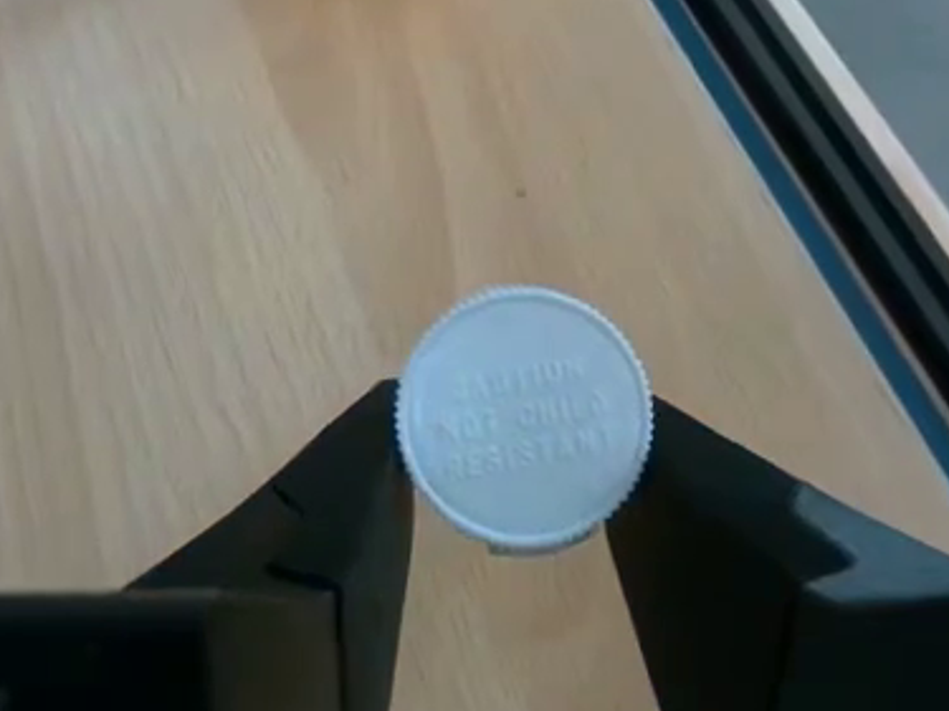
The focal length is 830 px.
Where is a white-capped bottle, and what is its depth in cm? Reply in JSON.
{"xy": [522, 413], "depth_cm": 8.2}
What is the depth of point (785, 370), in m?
0.15
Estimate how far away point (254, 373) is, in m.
0.16
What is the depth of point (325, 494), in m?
0.07
